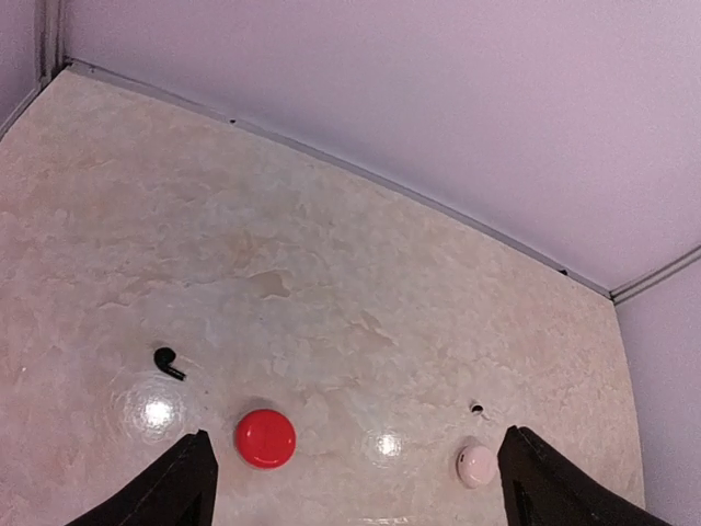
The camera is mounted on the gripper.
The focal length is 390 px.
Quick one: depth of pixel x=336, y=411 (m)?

~0.335 m.

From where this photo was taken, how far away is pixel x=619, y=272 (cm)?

~73.5 cm.

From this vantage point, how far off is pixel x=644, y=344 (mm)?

~706 mm.

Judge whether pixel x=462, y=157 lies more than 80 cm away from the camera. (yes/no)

No.

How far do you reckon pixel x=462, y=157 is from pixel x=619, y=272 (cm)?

~53.2 cm.

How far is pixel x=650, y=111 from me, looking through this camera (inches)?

~15.6 in.

